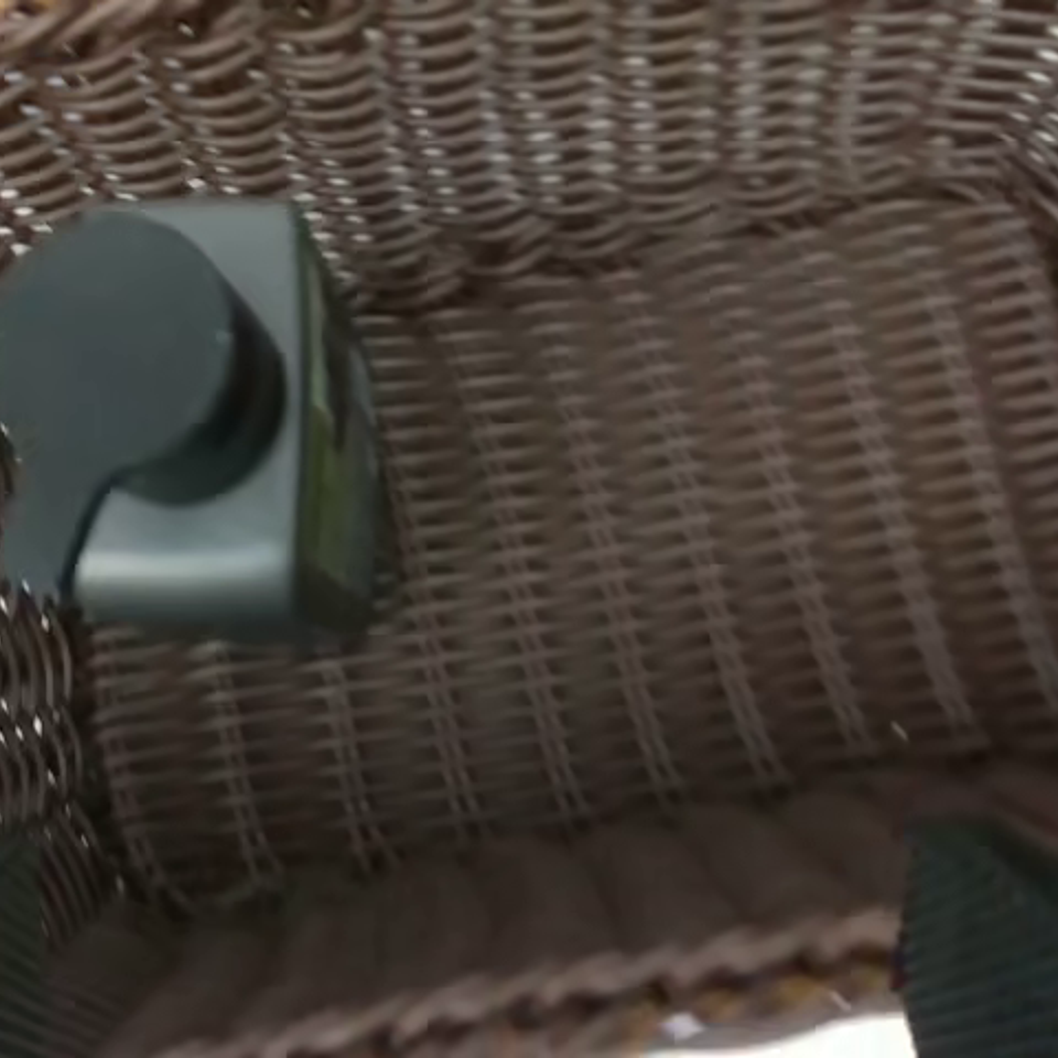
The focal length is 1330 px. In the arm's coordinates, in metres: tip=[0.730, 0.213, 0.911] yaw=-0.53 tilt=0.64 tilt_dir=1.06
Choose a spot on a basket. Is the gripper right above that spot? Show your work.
Basket: at (739, 296)
Spot straight below the gripper: (466, 859)
Error right in the picture: about 0.064 m
Error up in the picture: about 0.124 m
Picture right, in the arm's axes = (cos(yaw), sin(yaw)) = (cos(-0.53), sin(-0.53)) = (0.863, -0.506)
Picture up, in the arm's axes = (-sin(yaw), cos(yaw)) = (0.506, 0.863)
Move = error right * picture right + error up * picture up = 0.064 * (0.863, -0.506) + 0.124 * (0.506, 0.863) = (0.118, 0.075) m
Goal = tip + move = (0.730, 0.213) + (0.118, 0.075) = (0.848, 0.288) m
Distance to move = sqrt(0.118^2 + 0.075^2) = 0.140 m
Lined up (within 0.02 m)? 0.140 >= 0.02, so no
